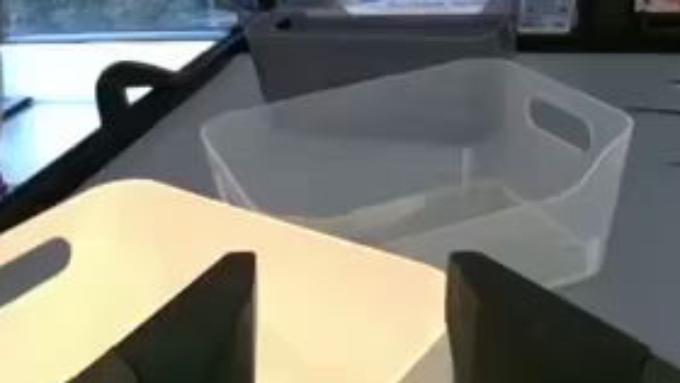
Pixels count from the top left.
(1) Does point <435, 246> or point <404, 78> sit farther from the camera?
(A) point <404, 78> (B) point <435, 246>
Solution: (A) point <404, 78>
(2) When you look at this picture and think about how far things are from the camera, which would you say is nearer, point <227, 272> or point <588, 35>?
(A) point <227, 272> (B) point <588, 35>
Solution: (A) point <227, 272>
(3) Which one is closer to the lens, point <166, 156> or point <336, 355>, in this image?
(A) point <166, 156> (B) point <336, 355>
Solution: (B) point <336, 355>
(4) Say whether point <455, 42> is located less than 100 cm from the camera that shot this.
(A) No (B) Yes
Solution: (B) Yes
